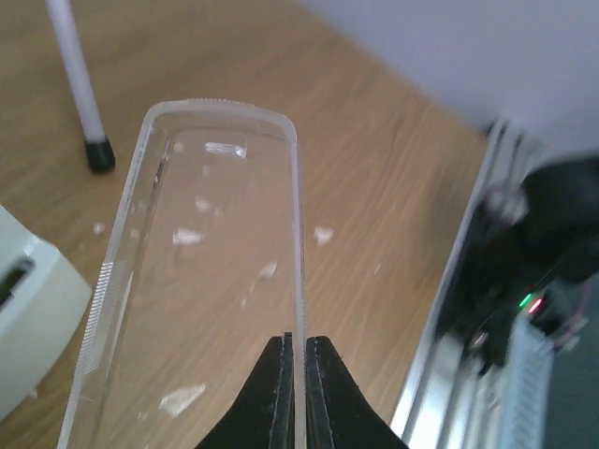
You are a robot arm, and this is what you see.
Input: Would the spot at (287,45) be more than 730 millimeters from the camera in this shot? Reply YES or NO.
Output: NO
Input: Which one is more distant from the lens: the spot at (337,79) or the spot at (66,106)? Reply in plain English.
Output: The spot at (337,79) sits farther back.
Input: From where this photo was taken, how far away is the spot at (495,21)? No need to be exact. Reply in plain English.
Output: I'd estimate 491 millimeters.
Input: When you look at this picture and think about how far things are from the camera, which would you say is nearer, the spot at (518,209) or the spot at (101,158)? Reply in plain English.
Output: The closer one is the spot at (101,158).
Input: How far does the camera sit from the spot at (230,349)? No need to be exact. Reply in plain English.
Output: About 257 millimeters from the camera.
